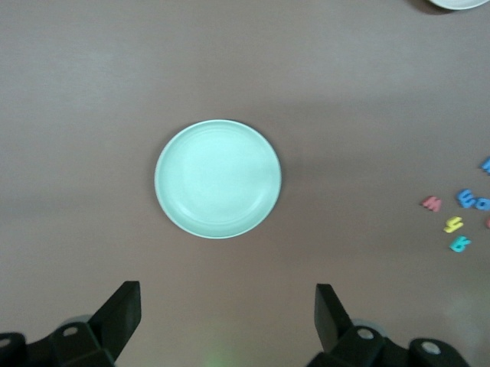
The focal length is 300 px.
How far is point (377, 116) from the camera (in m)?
0.508
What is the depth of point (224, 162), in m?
0.491
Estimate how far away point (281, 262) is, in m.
0.572
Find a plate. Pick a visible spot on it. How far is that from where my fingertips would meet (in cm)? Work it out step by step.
Where the fingertips would meet: pixel (228, 298), depth ~ 16.4 cm
Plate: pixel (218, 170), depth ~ 49.3 cm
Ahead = object depth - fingertip depth = 49.3 - 16.4 = 32.9 cm
Right of the fingertips ~ -3.7 cm
Down from the fingertips ~ -9.0 cm
Distance = sqrt(ahead**2 + right**2 + down**2) = sqrt(32.9**2 + (-3.7)**2 + (-9.0)**2) = 34.3 cm
